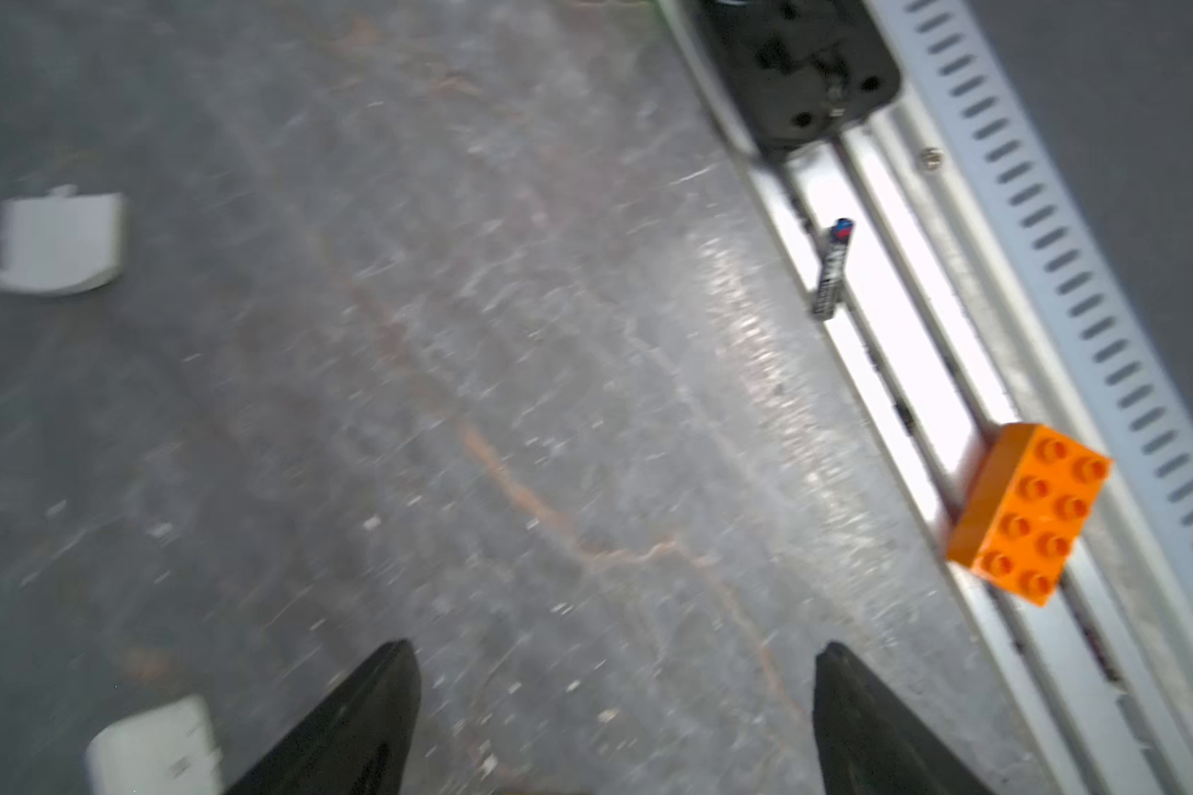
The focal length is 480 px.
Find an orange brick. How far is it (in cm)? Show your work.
Pixel: (1029, 513)
Endpoints: (989, 583), (1060, 433)
Span in the image = √((1060 − 989)² + (583 − 433)²) = 166 px
Actual span ≈ 6.3 cm
Distance = focal length × actual span / span in the image = 480 × 6.3 / 166 = 18.2 cm
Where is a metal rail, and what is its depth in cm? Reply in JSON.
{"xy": [903, 372], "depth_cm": 21.7}
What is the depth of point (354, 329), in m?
0.218
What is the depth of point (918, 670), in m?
0.210
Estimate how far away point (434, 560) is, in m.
0.212
